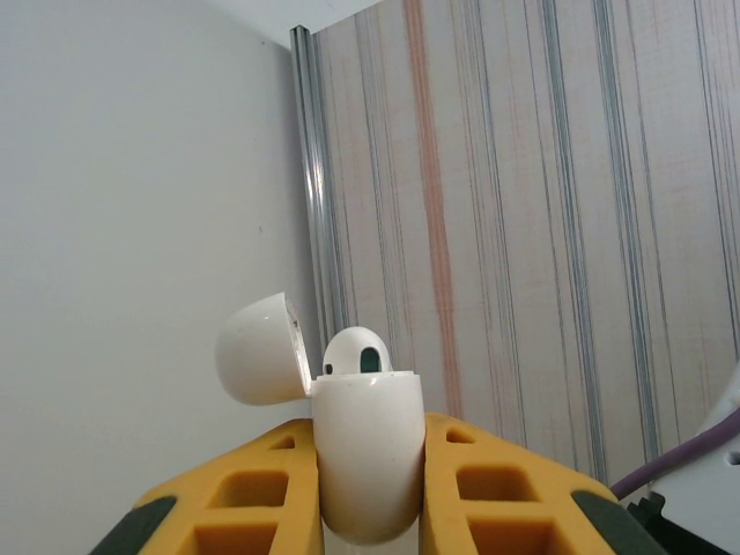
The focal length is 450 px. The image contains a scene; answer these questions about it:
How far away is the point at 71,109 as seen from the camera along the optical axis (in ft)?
2.01

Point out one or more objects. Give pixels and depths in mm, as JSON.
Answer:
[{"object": "case", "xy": [368, 486], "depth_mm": 73}]

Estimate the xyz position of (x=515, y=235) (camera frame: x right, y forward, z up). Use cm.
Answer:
(24.6, 73.9, 6.4)

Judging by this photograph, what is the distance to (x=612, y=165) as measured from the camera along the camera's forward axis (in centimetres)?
65.6

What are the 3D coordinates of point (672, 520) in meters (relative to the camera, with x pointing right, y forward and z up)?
(0.136, 0.198, -0.109)

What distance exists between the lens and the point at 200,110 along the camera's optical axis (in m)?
0.79

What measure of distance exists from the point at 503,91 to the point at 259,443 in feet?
2.56

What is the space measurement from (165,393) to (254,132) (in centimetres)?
51.3

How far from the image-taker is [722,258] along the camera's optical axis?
0.59m

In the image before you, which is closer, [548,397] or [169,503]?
[169,503]

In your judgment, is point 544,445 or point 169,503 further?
point 544,445

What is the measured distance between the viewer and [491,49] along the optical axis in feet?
2.45

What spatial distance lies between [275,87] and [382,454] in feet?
3.25

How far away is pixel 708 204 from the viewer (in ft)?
1.95

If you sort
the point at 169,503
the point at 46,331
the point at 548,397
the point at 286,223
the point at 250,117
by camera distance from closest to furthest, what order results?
the point at 169,503 < the point at 46,331 < the point at 548,397 < the point at 250,117 < the point at 286,223

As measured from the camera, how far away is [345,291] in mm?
929

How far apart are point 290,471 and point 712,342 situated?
71.2 centimetres

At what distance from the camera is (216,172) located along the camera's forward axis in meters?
0.80
